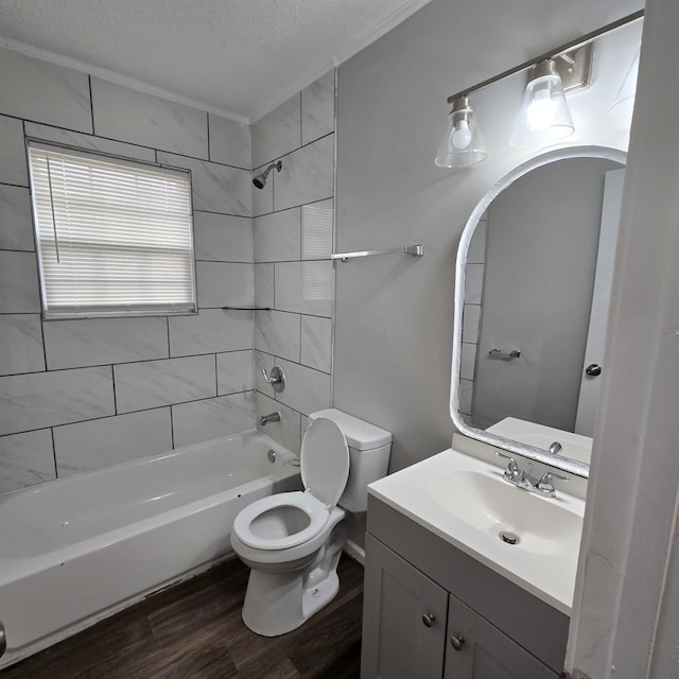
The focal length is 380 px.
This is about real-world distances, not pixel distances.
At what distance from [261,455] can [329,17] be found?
8.16 feet

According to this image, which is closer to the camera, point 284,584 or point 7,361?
point 284,584

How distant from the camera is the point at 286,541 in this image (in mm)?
1549

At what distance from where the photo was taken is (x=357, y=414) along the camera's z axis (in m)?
1.96

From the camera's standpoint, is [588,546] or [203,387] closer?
[588,546]

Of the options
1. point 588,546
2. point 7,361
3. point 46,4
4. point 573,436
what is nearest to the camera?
point 588,546

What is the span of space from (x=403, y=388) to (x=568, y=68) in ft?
4.03

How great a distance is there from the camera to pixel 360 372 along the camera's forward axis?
1.91m

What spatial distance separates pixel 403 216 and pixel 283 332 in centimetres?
114

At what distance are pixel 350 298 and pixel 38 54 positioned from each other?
6.28ft

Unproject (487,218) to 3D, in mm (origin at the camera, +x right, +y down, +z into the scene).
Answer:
(524, -430, 1343)

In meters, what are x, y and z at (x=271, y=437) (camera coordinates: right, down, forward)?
(-0.49, 0.70, 2.71)

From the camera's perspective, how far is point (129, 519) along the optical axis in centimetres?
223

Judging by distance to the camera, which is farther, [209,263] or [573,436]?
[209,263]

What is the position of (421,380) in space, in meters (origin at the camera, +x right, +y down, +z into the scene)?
(0.35, 0.17, 1.62)

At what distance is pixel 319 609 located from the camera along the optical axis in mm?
1733

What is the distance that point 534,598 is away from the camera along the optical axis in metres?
0.83

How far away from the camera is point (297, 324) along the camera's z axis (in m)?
2.30

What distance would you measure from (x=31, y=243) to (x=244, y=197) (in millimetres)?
1227

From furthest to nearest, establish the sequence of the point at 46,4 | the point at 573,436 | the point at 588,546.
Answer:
1. the point at 46,4
2. the point at 573,436
3. the point at 588,546

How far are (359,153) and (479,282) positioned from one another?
0.88m

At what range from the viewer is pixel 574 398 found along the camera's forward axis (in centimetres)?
119

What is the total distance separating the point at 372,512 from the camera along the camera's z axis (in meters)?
1.22
